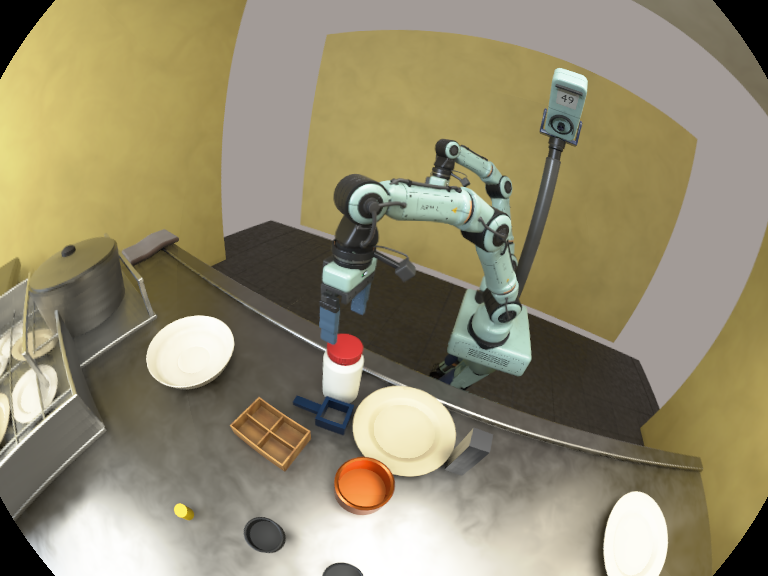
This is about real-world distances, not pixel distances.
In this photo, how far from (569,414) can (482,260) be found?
196.9cm

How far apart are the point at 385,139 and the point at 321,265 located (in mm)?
1715

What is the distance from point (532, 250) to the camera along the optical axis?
0.78m

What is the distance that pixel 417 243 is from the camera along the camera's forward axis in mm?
3292

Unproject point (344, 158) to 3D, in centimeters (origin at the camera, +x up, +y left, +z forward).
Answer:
(171.3, 52.2, 317.3)

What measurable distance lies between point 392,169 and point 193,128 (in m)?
2.28

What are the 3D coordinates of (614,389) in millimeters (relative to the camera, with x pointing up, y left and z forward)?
(-1061, -2409, 1859)

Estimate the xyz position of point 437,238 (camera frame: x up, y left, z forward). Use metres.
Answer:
(0.608, -0.657, 3.154)

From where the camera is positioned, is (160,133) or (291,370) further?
(160,133)

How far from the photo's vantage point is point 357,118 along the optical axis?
2.86 meters

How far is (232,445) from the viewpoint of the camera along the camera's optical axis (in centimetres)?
38.6

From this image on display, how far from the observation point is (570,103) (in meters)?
0.46

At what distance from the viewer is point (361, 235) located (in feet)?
1.19

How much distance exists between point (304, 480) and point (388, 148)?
128.09 inches

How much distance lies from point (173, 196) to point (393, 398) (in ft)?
8.28

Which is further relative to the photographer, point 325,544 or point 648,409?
point 648,409

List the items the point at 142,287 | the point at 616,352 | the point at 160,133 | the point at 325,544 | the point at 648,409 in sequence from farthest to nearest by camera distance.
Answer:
the point at 616,352, the point at 648,409, the point at 160,133, the point at 142,287, the point at 325,544

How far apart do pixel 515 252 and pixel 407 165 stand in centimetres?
164.2

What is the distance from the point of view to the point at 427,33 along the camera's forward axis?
6.629ft

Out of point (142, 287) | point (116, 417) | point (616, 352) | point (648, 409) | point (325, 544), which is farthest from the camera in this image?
point (616, 352)

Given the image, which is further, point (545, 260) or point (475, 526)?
point (545, 260)

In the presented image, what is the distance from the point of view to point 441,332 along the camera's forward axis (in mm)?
2291

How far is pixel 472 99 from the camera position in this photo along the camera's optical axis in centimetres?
225.6
